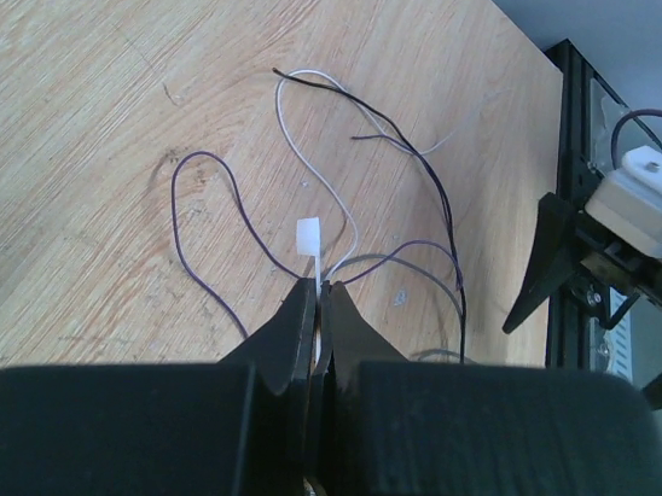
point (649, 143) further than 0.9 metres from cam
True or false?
False.
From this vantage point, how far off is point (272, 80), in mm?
Approx. 338 millimetres.
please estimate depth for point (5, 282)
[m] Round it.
Approx. 0.21 metres.
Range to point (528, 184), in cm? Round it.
Approx. 50 centimetres.
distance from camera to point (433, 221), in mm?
Approx. 391 millimetres.
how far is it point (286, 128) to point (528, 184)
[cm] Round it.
Approx. 29 centimetres.
